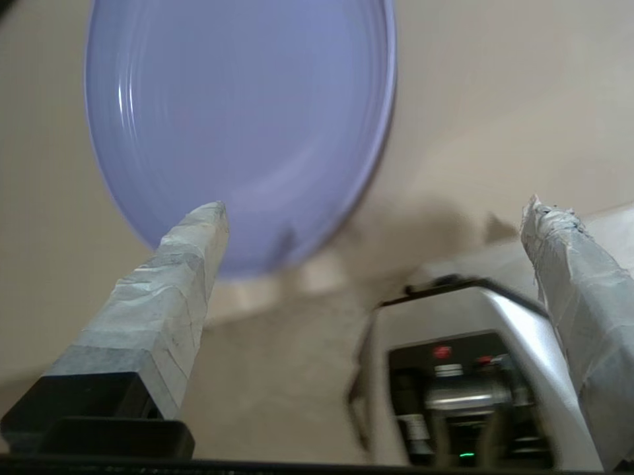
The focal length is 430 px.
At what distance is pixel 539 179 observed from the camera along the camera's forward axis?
0.158 metres

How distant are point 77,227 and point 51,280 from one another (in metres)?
0.061

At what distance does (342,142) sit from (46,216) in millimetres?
263

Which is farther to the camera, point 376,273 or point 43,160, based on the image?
point 43,160

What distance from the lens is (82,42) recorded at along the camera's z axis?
0.292 metres

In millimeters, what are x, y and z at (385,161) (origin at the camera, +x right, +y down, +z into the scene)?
(31, -34, 191)

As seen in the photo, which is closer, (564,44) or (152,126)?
(564,44)

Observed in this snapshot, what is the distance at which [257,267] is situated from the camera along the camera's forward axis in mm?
229

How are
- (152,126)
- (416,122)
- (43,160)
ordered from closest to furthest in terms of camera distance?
1. (416,122)
2. (152,126)
3. (43,160)

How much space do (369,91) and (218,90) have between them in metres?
0.091

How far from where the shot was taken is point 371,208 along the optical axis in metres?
0.197

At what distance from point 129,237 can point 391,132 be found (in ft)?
0.641

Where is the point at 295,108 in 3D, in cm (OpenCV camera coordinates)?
(-1.0, -6.4, 21.2)

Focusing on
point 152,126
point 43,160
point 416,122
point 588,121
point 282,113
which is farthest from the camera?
point 43,160

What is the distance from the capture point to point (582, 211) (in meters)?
0.152

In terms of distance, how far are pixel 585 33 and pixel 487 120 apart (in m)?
0.043

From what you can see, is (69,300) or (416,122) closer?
(416,122)

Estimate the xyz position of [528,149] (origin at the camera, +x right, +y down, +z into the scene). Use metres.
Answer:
(0.081, -0.034, 0.160)

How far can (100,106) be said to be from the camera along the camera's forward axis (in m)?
0.262

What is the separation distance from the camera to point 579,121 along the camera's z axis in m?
0.149

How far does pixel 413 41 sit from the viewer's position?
0.582 feet

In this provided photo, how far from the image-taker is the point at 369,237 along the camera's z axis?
0.200 meters

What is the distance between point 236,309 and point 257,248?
42 mm
